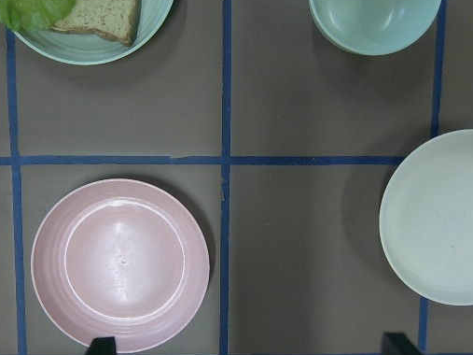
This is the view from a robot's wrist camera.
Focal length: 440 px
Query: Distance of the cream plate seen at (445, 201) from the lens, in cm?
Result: 50.6 cm.
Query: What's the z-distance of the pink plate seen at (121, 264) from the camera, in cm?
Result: 52.2 cm.
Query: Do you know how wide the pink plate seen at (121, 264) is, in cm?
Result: 20.6 cm.
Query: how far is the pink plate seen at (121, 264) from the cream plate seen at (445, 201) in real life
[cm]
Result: 38.7 cm.
